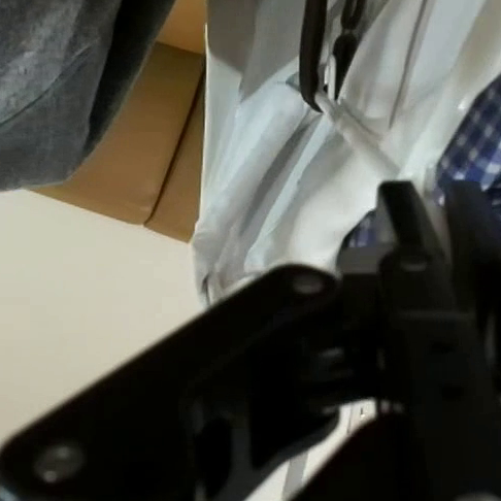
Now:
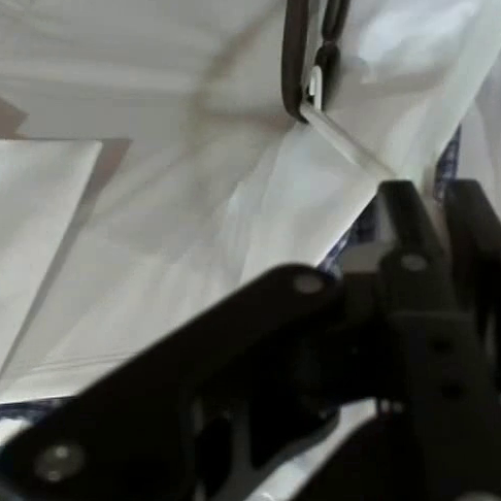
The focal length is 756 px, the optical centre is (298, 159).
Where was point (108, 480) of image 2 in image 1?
on the gripper
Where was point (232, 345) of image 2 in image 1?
on the gripper
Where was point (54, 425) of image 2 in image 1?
on the gripper
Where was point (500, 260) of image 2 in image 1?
on the gripper
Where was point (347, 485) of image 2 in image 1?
on the gripper
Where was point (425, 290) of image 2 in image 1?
on the gripper
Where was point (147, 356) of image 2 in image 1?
on the gripper
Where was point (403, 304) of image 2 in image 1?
on the gripper
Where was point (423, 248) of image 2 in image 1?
on the gripper
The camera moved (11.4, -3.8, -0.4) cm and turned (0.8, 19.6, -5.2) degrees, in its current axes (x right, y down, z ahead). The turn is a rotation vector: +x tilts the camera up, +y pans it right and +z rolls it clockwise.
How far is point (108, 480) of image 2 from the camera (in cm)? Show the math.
Match in image 1: it moves with the camera, so can't triangulate
Depth by eye ~ 8.4 cm
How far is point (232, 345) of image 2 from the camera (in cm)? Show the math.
Match in image 1: it moves with the camera, so can't triangulate
Depth by eye ~ 10.6 cm
